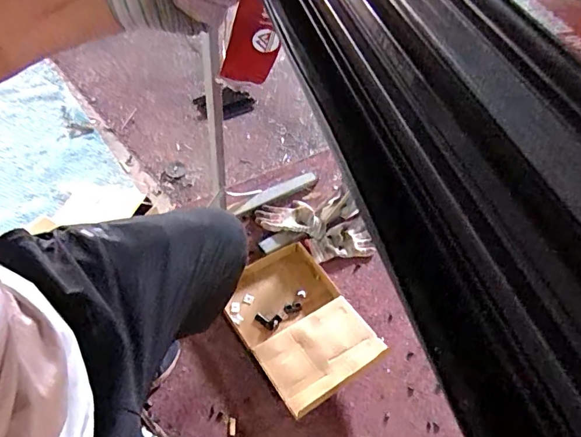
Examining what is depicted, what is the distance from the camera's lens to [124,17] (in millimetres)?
392

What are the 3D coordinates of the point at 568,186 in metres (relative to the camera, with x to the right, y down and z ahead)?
(0.068, -0.008, 0.112)

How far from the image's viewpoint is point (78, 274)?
50.8 centimetres

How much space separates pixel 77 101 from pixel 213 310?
1215 millimetres

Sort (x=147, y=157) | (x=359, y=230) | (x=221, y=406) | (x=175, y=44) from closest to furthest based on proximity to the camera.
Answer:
(x=221, y=406)
(x=359, y=230)
(x=147, y=157)
(x=175, y=44)

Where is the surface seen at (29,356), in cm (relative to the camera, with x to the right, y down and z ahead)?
(-20.9, 11.1, 36.8)

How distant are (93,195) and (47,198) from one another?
0.133 metres

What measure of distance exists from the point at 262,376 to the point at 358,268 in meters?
0.377

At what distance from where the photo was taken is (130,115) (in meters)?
1.560

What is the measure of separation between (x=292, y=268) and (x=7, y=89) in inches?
47.57

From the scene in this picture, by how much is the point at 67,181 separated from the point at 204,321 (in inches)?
33.62

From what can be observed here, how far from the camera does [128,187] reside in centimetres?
129.0

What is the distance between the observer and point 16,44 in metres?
0.386

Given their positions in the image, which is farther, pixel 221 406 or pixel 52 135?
pixel 52 135

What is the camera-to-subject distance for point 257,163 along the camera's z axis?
1442 millimetres

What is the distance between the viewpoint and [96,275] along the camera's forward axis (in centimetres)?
52.9

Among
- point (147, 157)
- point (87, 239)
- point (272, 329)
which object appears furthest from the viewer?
point (147, 157)

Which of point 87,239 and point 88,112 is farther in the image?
point 88,112

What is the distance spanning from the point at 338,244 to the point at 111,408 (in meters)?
0.873

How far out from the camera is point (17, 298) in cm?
41.0

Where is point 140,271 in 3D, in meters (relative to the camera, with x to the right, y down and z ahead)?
(-0.185, 0.066, 0.564)

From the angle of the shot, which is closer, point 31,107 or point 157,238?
point 157,238

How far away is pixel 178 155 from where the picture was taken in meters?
1.430
